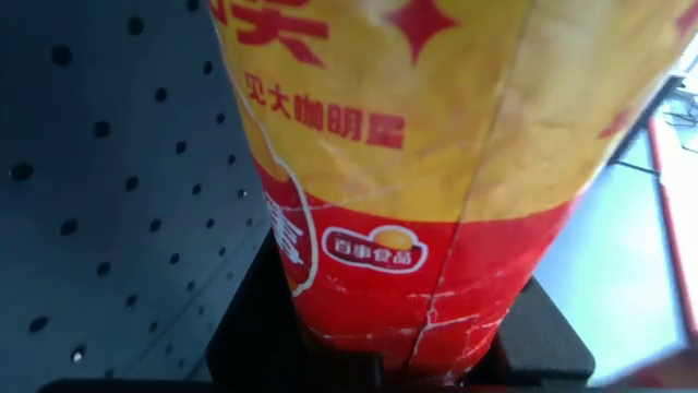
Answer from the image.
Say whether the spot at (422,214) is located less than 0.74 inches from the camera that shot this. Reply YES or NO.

NO

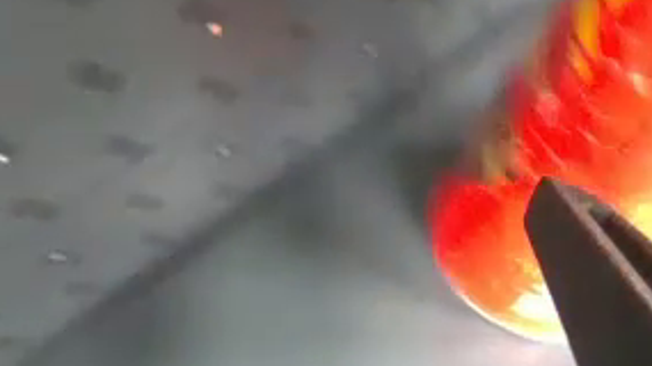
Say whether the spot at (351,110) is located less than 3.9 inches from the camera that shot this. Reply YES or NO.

NO

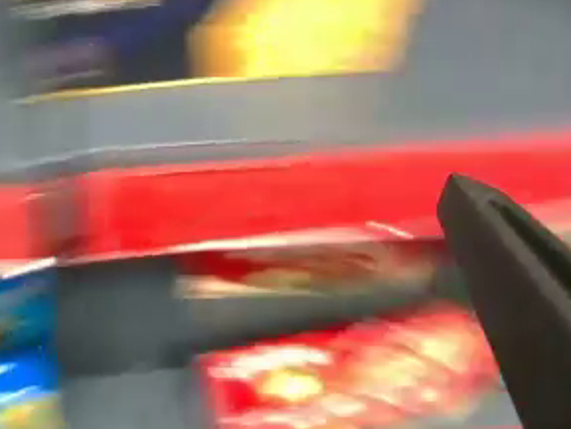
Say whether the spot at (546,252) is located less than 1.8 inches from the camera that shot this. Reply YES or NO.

NO

